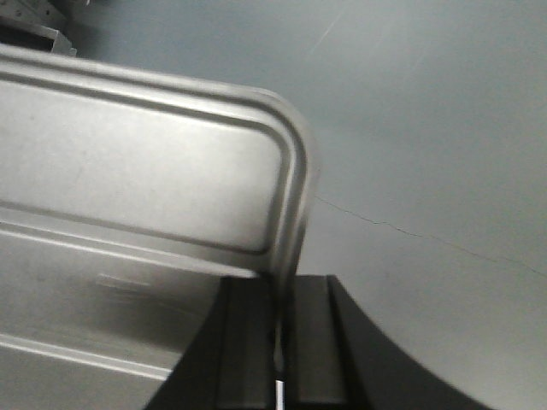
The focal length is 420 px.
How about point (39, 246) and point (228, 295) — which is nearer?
point (228, 295)

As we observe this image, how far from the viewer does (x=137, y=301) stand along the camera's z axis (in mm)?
133

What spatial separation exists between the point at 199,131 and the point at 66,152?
4.1 centimetres

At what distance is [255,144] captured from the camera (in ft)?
0.390

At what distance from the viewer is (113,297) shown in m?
0.134

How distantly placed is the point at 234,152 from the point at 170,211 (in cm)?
2.6

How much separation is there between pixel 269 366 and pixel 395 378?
2.3cm

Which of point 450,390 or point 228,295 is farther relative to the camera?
point 228,295

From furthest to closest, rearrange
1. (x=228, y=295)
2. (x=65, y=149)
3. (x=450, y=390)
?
(x=65, y=149), (x=228, y=295), (x=450, y=390)

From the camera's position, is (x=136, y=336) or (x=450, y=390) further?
(x=136, y=336)

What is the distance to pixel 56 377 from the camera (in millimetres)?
151

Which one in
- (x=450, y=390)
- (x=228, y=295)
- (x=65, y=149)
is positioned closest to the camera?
(x=450, y=390)

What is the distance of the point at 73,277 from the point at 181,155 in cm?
5.2

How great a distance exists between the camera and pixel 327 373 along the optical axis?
8.0 cm

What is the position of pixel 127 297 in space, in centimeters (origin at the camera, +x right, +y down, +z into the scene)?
(-4.5, 3.3, 13.3)

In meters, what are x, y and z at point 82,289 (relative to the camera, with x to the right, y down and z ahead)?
(-0.060, 0.031, 0.134)

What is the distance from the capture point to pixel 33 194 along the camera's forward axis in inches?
5.10

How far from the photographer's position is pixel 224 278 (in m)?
0.114

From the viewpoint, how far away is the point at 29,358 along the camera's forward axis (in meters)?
0.150

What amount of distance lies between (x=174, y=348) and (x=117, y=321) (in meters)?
0.020

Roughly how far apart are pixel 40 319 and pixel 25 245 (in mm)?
28

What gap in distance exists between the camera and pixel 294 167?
0.118m

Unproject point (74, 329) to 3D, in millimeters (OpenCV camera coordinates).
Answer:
(-66, 46, 142)
